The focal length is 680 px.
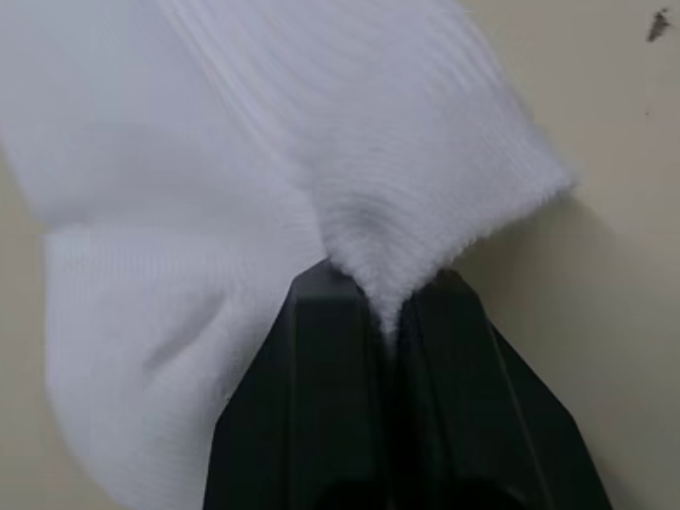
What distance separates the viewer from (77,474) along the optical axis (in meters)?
0.103

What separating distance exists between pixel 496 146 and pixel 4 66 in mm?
99

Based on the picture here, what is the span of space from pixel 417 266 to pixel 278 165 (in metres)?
0.035

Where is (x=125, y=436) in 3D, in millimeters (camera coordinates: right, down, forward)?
(-30, 26, 97)

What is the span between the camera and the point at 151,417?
0.095 m

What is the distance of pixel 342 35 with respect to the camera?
12.0cm

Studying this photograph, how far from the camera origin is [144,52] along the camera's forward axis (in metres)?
0.125

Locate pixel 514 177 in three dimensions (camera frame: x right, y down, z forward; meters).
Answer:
(0.025, -0.011, 0.097)

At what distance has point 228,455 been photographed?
65 mm

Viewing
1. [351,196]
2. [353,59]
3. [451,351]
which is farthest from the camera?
[353,59]

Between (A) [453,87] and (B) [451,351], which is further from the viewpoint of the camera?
(A) [453,87]

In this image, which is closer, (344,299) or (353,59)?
(344,299)

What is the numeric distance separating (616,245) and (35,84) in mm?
109

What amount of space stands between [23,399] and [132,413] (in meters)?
0.025

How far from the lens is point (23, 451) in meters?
0.107

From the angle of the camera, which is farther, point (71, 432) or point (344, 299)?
point (71, 432)

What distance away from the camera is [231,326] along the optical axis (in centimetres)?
9.4

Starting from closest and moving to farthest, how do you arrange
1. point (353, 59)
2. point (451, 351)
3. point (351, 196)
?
point (451, 351) → point (351, 196) → point (353, 59)

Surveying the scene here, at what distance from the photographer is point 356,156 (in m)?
0.098

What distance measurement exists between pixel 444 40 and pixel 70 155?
69 mm

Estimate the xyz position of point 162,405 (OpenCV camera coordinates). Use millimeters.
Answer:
(-25, 21, 95)

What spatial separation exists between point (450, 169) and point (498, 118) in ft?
0.048

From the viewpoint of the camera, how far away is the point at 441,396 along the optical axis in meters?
0.065
